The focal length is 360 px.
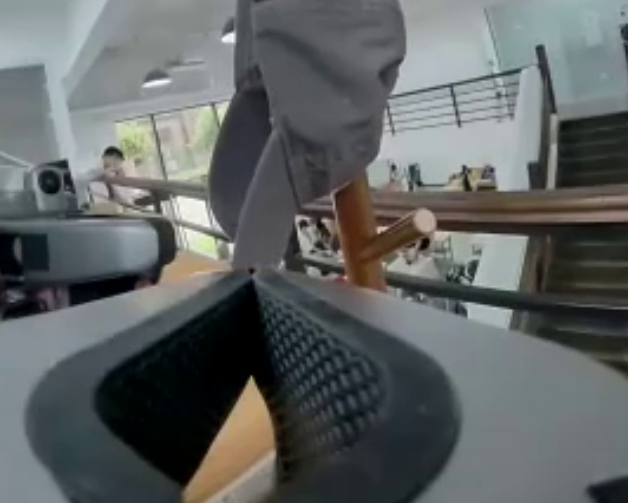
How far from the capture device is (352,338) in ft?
0.276

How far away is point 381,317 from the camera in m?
0.091

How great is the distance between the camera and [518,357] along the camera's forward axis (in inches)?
2.94

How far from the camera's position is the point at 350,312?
0.304 ft

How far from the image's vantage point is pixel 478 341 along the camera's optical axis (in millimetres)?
81

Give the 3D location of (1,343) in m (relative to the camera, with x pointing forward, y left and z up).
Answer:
(0.064, 0.063, -0.026)

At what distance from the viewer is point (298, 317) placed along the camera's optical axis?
9.5cm

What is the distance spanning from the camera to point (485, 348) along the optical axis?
7.9 centimetres

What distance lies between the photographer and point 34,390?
0.185 ft

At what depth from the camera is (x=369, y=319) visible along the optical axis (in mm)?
90
